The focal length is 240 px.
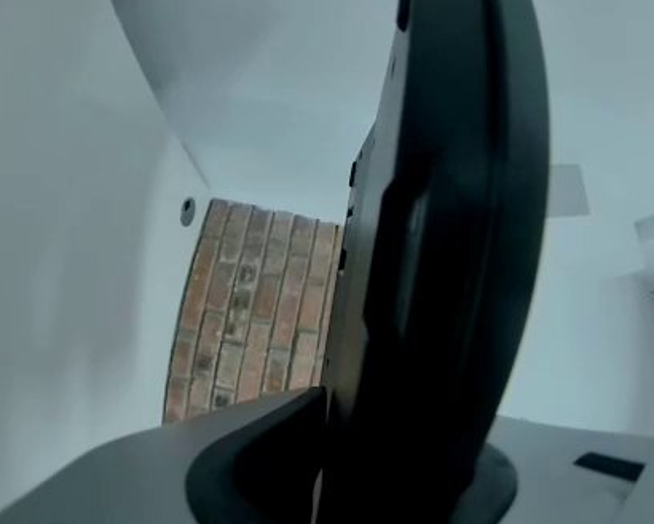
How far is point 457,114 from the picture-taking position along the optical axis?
4.2 centimetres

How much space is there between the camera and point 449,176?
0.043m

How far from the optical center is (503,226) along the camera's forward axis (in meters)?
0.040

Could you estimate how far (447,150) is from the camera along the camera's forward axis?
0.140ft

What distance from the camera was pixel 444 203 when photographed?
0.141 feet

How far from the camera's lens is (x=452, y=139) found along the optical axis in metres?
0.042

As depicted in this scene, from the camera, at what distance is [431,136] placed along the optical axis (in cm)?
4.3

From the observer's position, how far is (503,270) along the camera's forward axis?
40 millimetres

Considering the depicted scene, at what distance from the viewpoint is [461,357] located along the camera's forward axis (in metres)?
0.043
